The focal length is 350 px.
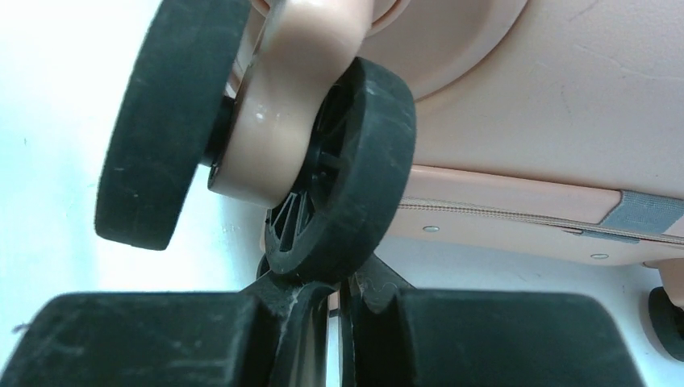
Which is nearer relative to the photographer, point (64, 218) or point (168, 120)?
point (168, 120)

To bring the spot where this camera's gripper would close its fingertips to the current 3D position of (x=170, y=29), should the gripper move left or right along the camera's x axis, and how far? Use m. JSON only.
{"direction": "left", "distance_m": 0.028}

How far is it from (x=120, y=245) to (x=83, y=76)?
0.143 meters

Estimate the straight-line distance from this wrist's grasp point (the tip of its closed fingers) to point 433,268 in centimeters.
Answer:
13.1

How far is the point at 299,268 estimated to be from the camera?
0.084m

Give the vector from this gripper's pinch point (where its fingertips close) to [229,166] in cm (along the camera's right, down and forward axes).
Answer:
(-2.5, -2.5, -6.1)

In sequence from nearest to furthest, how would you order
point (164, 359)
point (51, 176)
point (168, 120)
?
point (164, 359) → point (168, 120) → point (51, 176)

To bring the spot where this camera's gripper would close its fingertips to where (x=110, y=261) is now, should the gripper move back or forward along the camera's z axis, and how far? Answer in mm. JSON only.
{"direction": "forward", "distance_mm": 69}

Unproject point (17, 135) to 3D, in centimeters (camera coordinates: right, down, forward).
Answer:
(-22.3, -4.0, 23.9)

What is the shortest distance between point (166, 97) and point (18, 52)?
307mm

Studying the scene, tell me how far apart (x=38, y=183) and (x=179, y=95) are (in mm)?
235

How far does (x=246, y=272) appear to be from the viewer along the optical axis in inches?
9.03

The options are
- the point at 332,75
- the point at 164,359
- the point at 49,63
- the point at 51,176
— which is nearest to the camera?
the point at 164,359

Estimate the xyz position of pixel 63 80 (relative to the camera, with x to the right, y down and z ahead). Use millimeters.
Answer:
(-210, -86, 262)

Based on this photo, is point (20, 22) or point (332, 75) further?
point (20, 22)

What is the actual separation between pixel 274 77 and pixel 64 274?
0.210 meters

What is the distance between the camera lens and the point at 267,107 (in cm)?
8.8

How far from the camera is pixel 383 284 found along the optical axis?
0.281 ft

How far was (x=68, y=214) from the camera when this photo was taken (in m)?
0.224

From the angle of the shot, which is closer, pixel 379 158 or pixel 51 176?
pixel 379 158

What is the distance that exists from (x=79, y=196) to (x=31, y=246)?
39mm

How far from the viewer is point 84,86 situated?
0.864 feet

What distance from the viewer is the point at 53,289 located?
20.6cm

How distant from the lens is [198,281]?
22.2 cm

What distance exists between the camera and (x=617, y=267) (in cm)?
28.0

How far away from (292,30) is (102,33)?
0.291 m

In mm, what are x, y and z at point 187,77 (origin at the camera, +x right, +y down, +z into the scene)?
(-29, -22, 66)
